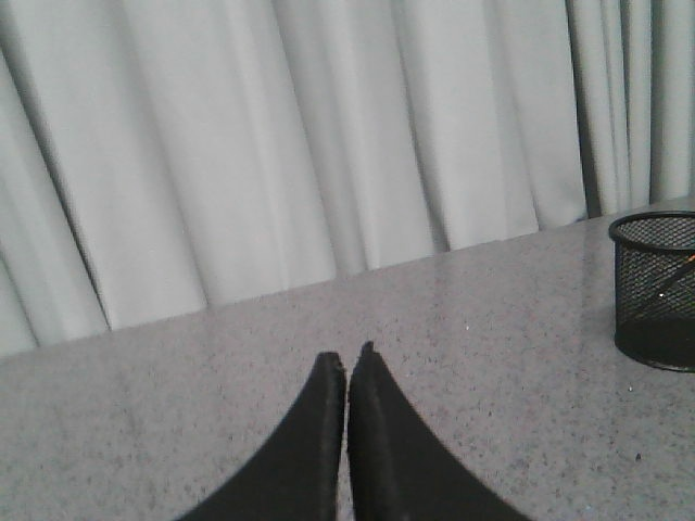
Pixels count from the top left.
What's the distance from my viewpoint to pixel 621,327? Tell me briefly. Pixel 621,327 has a depth from the camera of 42.4 centimeters.
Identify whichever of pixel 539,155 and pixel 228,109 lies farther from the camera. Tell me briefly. Comparing pixel 228,109 and pixel 539,155, the more distant object is pixel 539,155.
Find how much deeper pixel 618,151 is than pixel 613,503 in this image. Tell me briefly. The difference in camera distance, pixel 618,151 minus pixel 613,503, is 44.6 centimeters.
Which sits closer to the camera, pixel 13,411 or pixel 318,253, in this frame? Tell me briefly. Comparing pixel 13,411 and pixel 318,253, the smaller distance from the camera belongs to pixel 13,411.
